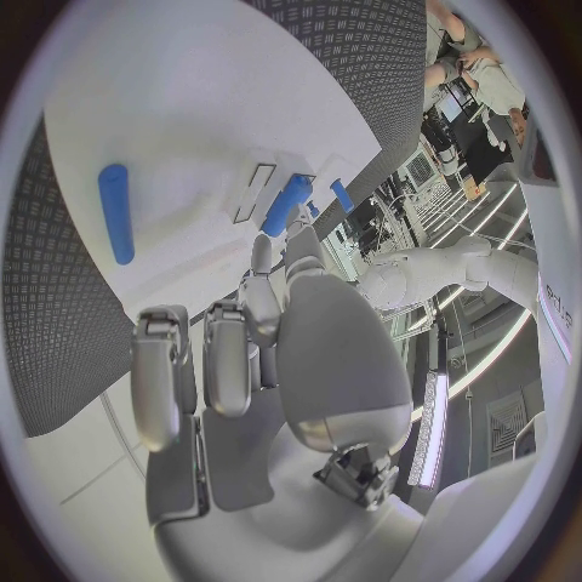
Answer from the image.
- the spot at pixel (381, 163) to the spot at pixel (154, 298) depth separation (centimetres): 15.1
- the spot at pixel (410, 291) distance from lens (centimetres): 31.3
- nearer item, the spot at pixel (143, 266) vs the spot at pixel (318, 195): spot at pixel (143, 266)
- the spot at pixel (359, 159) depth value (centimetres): 21.8
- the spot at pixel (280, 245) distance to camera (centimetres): 33.5
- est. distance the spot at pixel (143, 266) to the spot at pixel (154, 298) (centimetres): 6.7
